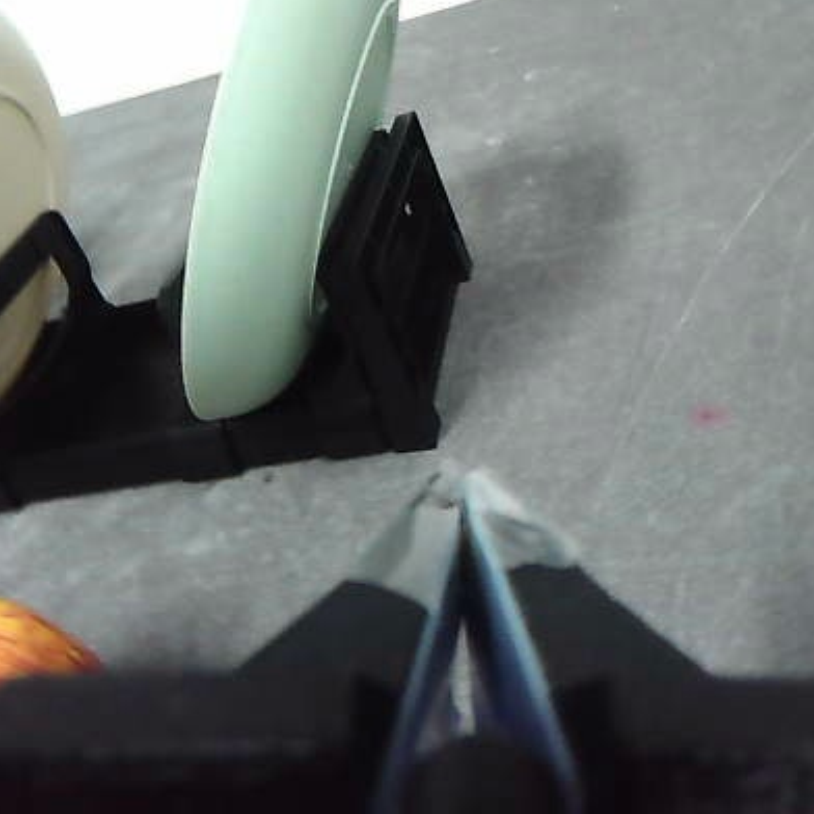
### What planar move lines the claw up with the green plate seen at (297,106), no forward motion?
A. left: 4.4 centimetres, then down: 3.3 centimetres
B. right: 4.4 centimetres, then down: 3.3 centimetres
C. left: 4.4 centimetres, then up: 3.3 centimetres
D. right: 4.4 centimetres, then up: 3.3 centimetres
C.

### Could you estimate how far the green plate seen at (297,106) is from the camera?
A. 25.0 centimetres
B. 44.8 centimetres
A.

